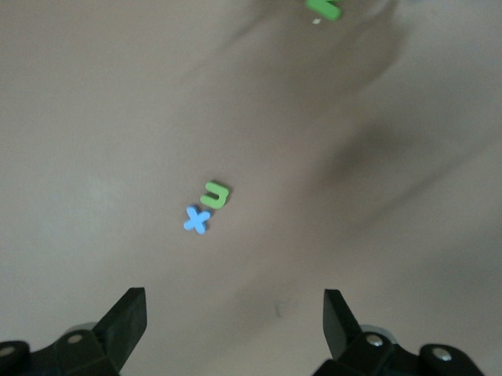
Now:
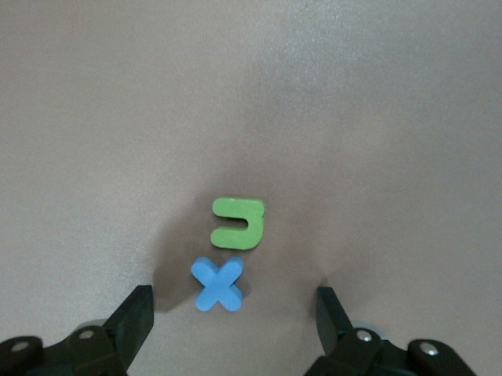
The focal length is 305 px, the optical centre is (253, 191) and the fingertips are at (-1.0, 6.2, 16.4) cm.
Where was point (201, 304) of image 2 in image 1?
[186, 226]
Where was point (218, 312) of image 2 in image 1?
[193, 233]
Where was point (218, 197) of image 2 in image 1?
[209, 182]
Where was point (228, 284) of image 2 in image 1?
[201, 221]
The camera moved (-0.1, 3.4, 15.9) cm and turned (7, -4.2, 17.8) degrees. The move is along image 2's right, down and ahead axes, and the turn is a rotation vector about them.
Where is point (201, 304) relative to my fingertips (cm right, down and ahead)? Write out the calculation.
In image 1: (186, 226)
Lens distortion: small
Without the rotation = (186, 226) rotated by (-7, 4.2, -17.8) degrees = (227, 279)
Parallax in x = 227 − 201 = 26 px
Pixels from centre = 227 − 253 = -26 px
Depth = (focal length × move right − pixels from centre × move ahead) / parallax = (305 × (-0.1) − (-26) × 15.9) / 26 = (-30.5 − (-413.4)) / 26 = 382.9 / 26 = 14.7 cm
Right of the camera = (x − centre x) × depth / focal length = (201 − 253) × 14.7 / 305 = -2.5 cm
Down from the camera = (y − centre y) × depth / focal length = (304 − 191) × 14.7 / 305 = 5.4 cm
From the fingertips = (right, down, depth) − fingertips = (-2.5, 5.4, 14.7) − (-1.0, 6.2, 16.4) = (-1.5, -0.8, -1.7) cm
Is that point where the fingertips would close? yes
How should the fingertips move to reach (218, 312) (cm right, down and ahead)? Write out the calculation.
In image 1: (193, 233)
Lens distortion: small
Without the rotation = (193, 233) rotated by (-7, 4.2, -17.8) degrees = (236, 284)
Parallax in y = 284 − 312 = -28 px
Pixels from centre = 284 − 191 = 93 px
Depth = (focal length × move down − pixels from centre × move ahead) / parallax = (305 × 3.4 − 93 × 15.9) / (-28) = (1037 − 1478.7) / (-28) = -441.7 / (-28) = 15.8 cm
Right of the camera = (x − centre x) × depth / focal length = (218 − 253) × 15.8 / 305 = -1.8 cm
Down from the camera = (y − centre y) × depth / focal length = (312 − 191) × 15.8 / 305 = 6.3 cm
From the fingertips = (right, down, depth) − fingertips = (-1.8, 6.3, 15.8) − (-1.0, 6.2, 16.4) = (-0.8, 0.1, -0.6) cm
Is that point where the fingertips would close? yes
